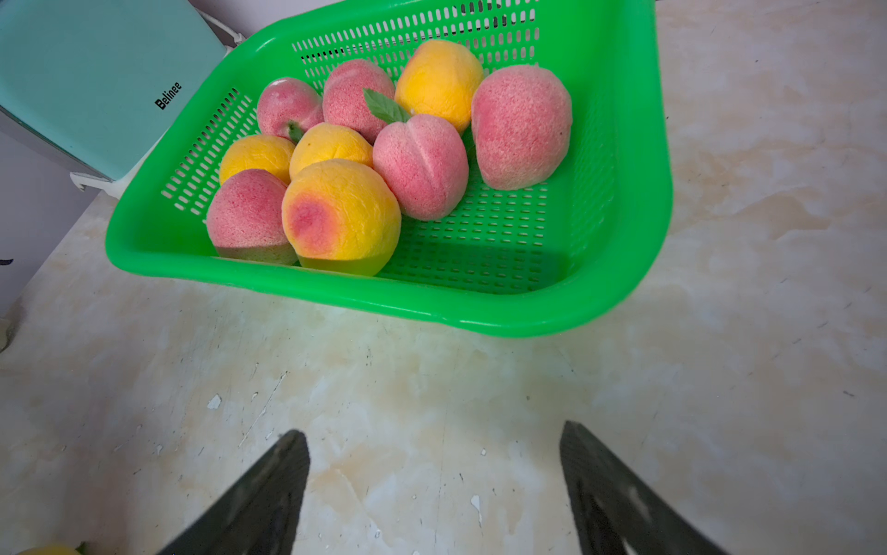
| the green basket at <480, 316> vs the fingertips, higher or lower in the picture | higher |
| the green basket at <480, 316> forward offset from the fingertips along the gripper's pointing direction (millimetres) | 48 |
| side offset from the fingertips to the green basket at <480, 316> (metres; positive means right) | 0.018 |
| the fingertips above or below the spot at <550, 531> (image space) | above |
